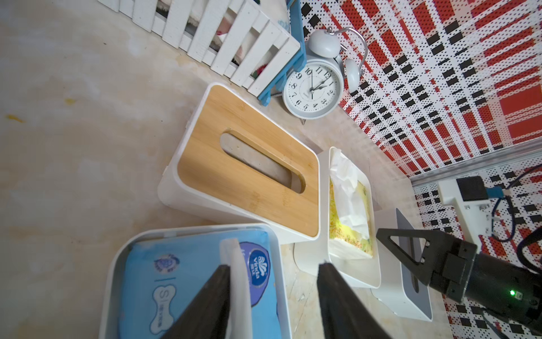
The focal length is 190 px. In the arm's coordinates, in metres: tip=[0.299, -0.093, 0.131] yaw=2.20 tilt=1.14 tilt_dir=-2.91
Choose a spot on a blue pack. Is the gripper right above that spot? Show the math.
Blue pack: pixel (187, 282)
Where the gripper would land: (189, 280)
Offset right in the picture ≈ -0.021 m
Offset up in the picture ≈ -0.002 m
Picture right, in the arm's axes = (cos(yaw), sin(yaw)) = (cos(2.20), sin(2.20)) = (-0.589, 0.808)
Picture up, in the arm's axes = (-sin(yaw), cos(yaw)) = (-0.808, -0.589)
Move = offset right × picture right + offset up × picture up = -0.021 × (-0.589, 0.808) + (-0.002) × (-0.808, -0.589) = (0.014, -0.016) m
Goal = tip + move = (0.299, -0.093) + (0.014, -0.016) = (0.313, -0.109) m
Length of the move = √(0.014² + (-0.016)²) = 0.021 m
Lined up (within 0.02 m)? 0.021 ≥ 0.02, so no
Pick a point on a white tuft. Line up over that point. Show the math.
White tuft: pixel (234, 264)
Where the gripper would land: (189, 280)
Offset right in the picture ≈ -0.019 m, ignoring height (the point only appears right of the landing spot because of the viewpoint)
Offset up in the picture ≈ 0.004 m
Picture right, in the arm's axes = (cos(yaw), sin(yaw)) = (cos(2.20), sin(2.20)) = (-0.589, 0.808)
Picture up, in the arm's axes = (-sin(yaw), cos(yaw)) = (-0.808, -0.589)
Move = offset right × picture right + offset up × picture up = -0.019 × (-0.589, 0.808) + 0.004 × (-0.808, -0.589) = (0.008, -0.018) m
Goal = tip + move = (0.299, -0.093) + (0.008, -0.018) = (0.307, -0.111) m
Length of the move = √(0.008² + (-0.018)²) = 0.01970 m
Lined up before the move (within 0.02 m)? 0.01970 < 0.02, so yes
